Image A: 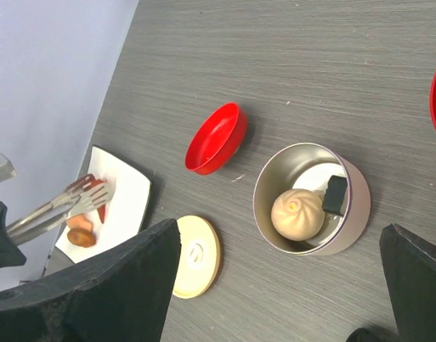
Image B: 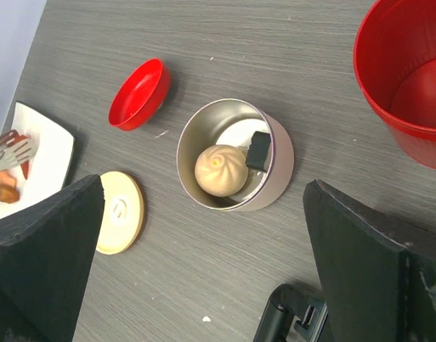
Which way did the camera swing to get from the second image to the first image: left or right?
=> Left
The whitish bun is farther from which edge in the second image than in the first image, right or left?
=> Right
